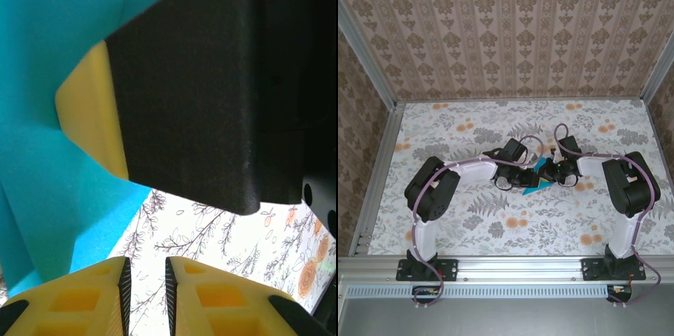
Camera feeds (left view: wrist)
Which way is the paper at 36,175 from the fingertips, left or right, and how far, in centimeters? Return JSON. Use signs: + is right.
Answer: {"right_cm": -4}
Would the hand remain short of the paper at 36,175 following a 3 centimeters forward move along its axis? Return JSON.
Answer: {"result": false}
